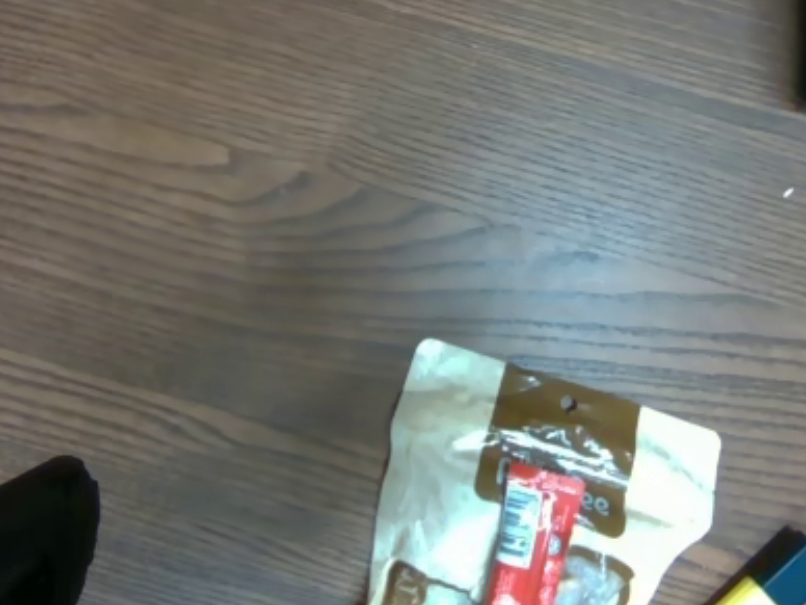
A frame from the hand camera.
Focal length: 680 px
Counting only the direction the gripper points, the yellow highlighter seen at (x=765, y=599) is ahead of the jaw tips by 5.5 inches.
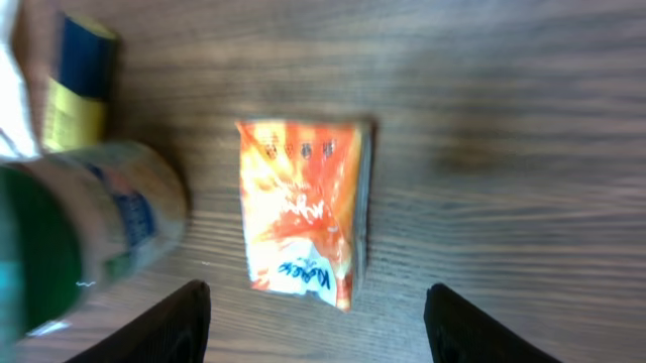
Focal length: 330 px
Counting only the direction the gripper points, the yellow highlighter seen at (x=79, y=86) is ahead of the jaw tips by 3.6 inches.
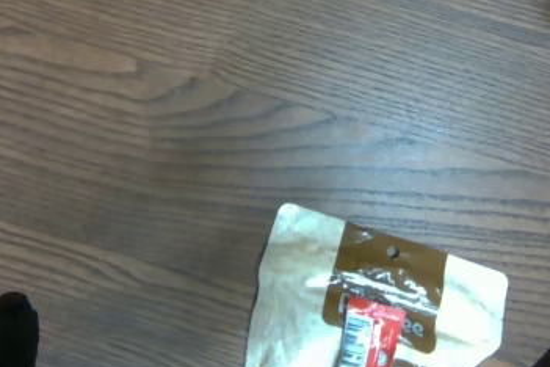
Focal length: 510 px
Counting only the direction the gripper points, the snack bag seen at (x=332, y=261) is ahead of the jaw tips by 7.1 inches.
